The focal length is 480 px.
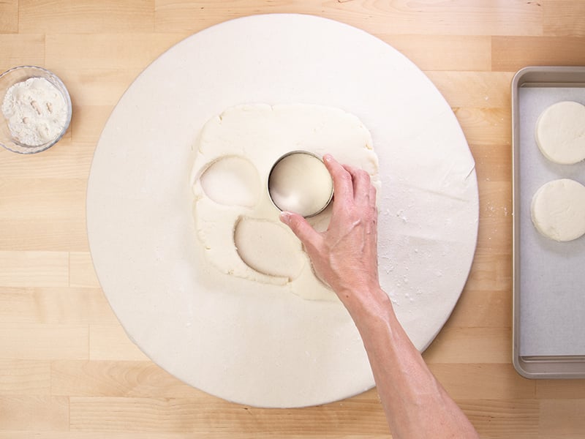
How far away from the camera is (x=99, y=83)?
100 centimetres

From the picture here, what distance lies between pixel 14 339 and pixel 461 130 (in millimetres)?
1022

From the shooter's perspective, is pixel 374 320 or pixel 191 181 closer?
pixel 374 320

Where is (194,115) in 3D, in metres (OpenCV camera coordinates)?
(-0.20, -0.21, 0.95)

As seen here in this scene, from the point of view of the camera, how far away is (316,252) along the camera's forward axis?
82 centimetres

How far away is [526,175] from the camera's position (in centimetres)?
100

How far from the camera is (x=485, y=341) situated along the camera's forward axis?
39.2 inches

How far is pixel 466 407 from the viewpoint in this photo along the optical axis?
3.27ft

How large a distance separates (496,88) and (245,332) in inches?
28.6

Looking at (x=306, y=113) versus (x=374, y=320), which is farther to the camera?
(x=306, y=113)

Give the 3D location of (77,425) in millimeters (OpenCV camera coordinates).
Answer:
(-453, 433, 1003)

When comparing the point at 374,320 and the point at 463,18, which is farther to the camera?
the point at 463,18

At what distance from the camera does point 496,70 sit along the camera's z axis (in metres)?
1.01

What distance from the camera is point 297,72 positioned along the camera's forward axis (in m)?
0.95

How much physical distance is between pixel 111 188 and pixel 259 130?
321 millimetres

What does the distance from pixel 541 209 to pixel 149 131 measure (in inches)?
31.8

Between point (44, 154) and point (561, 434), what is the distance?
1.24 m

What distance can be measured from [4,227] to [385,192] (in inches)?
31.3

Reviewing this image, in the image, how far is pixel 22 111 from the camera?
3.21 feet

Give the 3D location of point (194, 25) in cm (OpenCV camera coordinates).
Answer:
(-21, -41, 100)

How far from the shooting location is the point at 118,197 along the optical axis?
0.95 m
